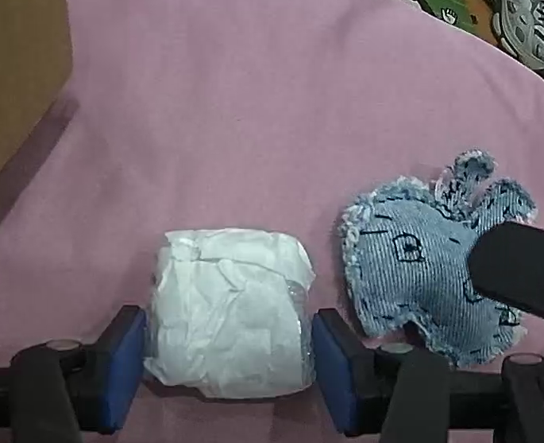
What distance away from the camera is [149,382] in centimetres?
14.8

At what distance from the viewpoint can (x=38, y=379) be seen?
0.09 meters

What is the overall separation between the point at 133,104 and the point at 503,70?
147mm

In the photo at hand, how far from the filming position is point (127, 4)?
18.4cm

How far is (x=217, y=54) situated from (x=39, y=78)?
0.07 m

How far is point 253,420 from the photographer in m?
0.15

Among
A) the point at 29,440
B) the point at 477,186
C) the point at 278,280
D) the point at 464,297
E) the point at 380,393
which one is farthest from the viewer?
the point at 477,186

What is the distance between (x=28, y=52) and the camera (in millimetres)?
123

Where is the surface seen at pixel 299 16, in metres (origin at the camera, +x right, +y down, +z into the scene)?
(0.010, -0.073, 0.202)

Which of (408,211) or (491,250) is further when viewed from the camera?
(408,211)

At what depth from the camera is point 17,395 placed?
0.08 metres

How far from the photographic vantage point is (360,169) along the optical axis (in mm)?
187

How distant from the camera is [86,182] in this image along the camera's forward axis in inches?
6.44

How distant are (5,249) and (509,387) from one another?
0.421 ft

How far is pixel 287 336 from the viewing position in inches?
5.36

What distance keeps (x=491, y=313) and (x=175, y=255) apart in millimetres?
96

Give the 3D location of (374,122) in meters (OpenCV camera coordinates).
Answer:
(0.035, -0.033, 0.195)

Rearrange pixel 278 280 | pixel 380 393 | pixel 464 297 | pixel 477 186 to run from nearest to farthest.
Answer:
1. pixel 380 393
2. pixel 278 280
3. pixel 464 297
4. pixel 477 186

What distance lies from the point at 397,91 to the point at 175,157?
8.3 centimetres

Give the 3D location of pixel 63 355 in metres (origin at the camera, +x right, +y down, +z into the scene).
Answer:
(-0.037, 0.025, 0.101)

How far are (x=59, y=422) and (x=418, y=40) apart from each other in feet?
0.62

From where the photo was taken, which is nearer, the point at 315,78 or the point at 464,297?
the point at 464,297

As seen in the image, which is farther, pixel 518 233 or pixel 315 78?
pixel 315 78
